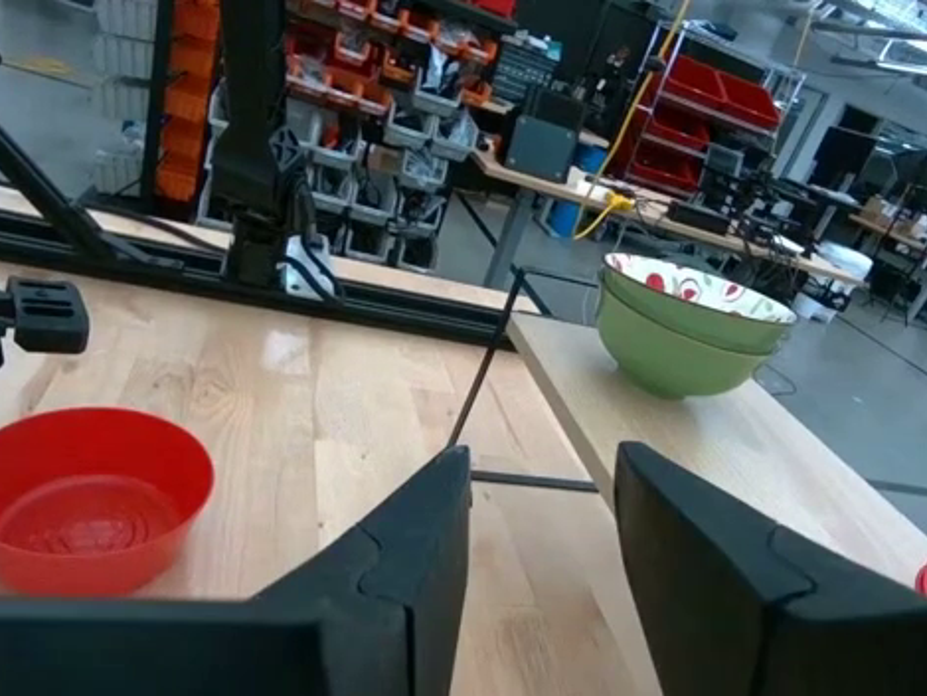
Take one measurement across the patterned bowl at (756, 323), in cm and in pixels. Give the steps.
Real span ≈ 10.0 cm
Edges: (607, 268), (781, 337)
Apparent span = √((781 − 607)² + (337 − 268)²) = 187 px
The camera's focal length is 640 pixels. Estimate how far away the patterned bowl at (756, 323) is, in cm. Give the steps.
Distance = focal length × real span / apparent span = 640 × 10.0 / 187 = 34.2 cm
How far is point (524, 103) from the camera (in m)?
2.27
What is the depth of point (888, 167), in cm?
457.6
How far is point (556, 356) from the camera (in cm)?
40.5
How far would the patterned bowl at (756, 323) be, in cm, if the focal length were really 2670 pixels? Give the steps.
Distance = focal length × real span / apparent span = 2670 × 10.0 / 187 = 142.8 cm
